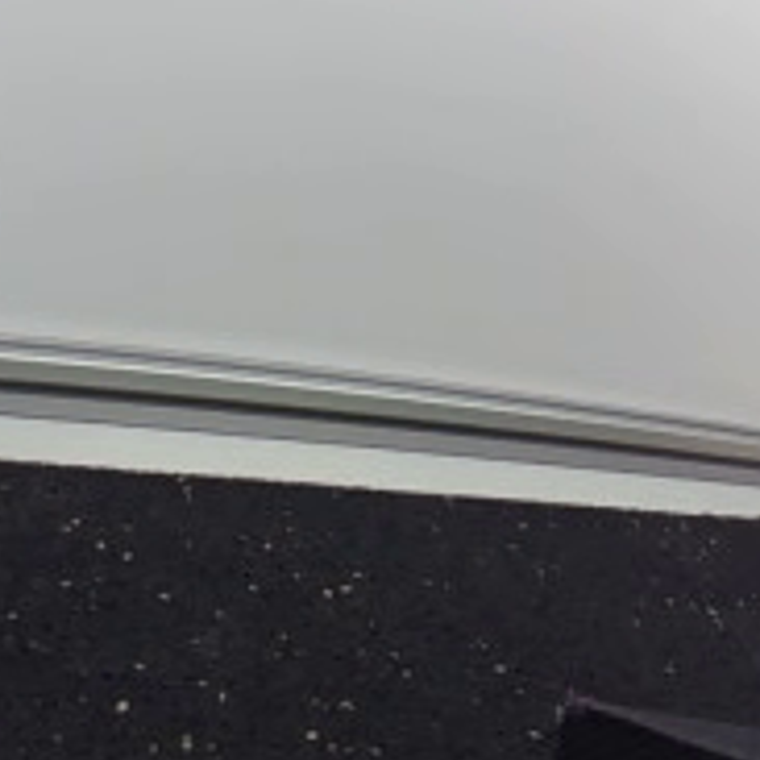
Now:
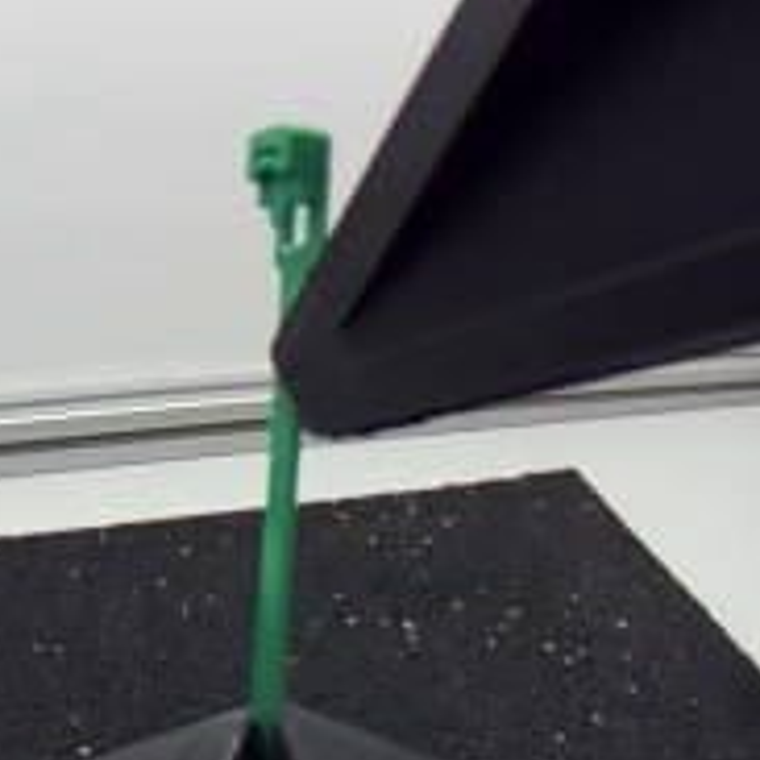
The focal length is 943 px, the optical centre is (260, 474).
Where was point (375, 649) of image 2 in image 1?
[695, 625]
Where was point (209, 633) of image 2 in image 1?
[566, 592]
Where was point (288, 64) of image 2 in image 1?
[624, 130]
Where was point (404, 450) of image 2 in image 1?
[662, 484]
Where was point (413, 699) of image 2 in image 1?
[732, 665]
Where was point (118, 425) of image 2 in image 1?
[434, 414]
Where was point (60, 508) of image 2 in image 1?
[387, 477]
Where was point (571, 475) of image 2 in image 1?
out of view
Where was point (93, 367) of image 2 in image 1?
[406, 360]
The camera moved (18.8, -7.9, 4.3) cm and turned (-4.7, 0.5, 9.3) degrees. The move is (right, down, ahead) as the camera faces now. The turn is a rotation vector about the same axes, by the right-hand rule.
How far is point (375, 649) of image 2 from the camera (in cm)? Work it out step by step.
In image 1: (695, 625)
Lens distortion: too large to triangulate
Estimated depth ≈ 44.3 cm
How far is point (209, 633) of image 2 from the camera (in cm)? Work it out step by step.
In image 1: (566, 592)
Lens distortion: too large to triangulate
Estimated depth ≈ 44.4 cm
